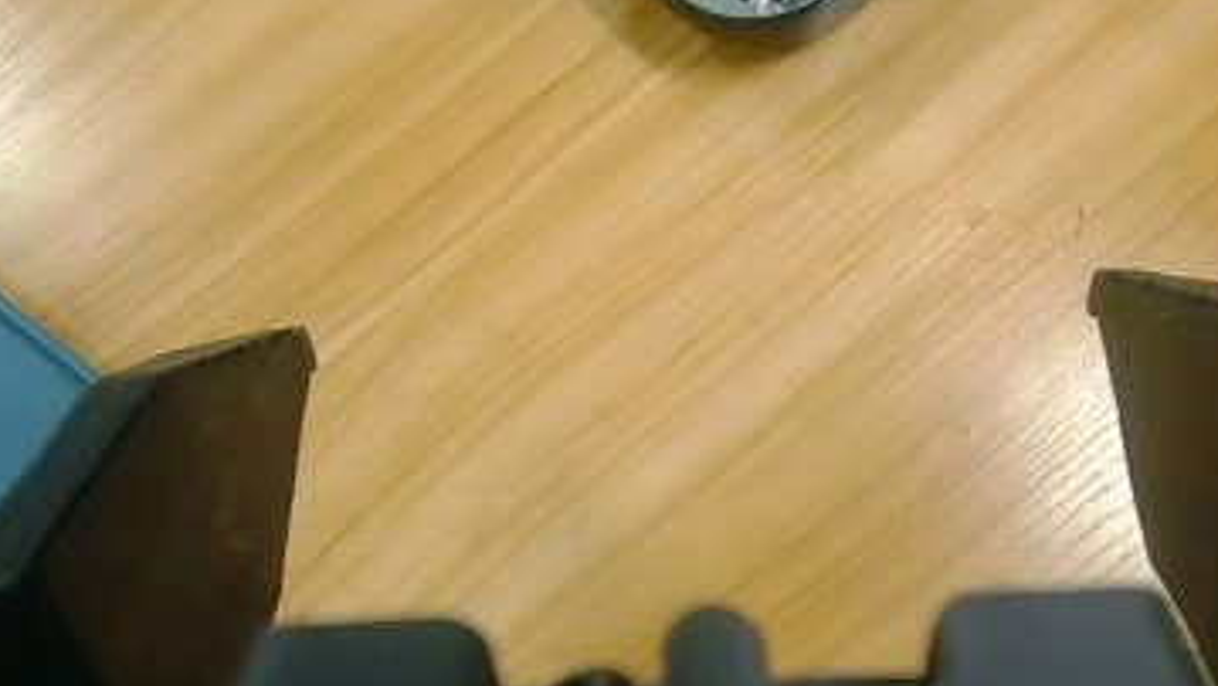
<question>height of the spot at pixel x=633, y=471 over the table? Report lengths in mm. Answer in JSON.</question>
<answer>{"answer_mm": 0}</answer>
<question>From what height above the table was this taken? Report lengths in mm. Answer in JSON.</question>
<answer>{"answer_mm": 260}</answer>
